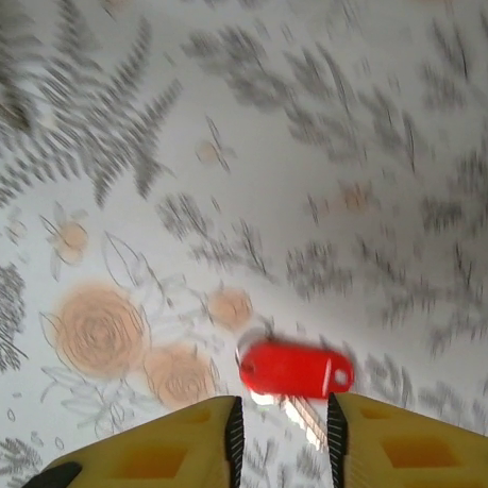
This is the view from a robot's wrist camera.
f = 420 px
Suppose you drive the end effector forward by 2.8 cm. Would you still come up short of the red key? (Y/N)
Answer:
Y
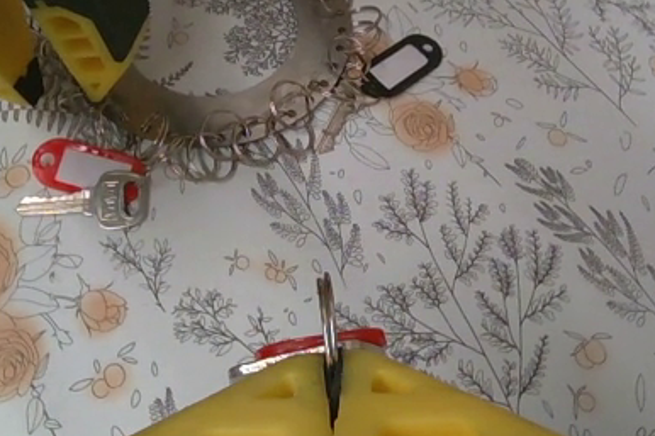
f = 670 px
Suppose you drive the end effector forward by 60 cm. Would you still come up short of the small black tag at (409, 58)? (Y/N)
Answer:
N
